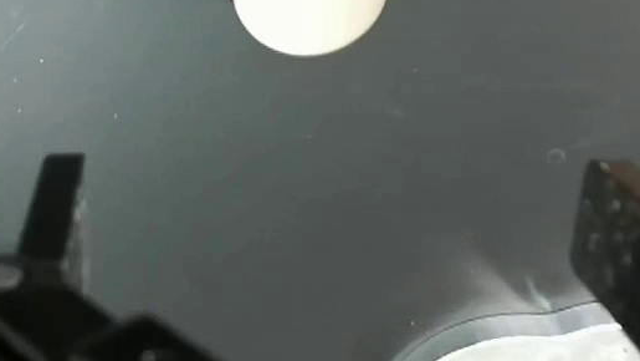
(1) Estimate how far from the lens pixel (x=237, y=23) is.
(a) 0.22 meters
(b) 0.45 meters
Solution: (b)
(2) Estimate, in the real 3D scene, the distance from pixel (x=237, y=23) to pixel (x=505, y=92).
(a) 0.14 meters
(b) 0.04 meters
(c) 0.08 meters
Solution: (a)
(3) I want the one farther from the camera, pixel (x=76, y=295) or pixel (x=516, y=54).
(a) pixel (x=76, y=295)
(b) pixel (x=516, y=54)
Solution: (b)
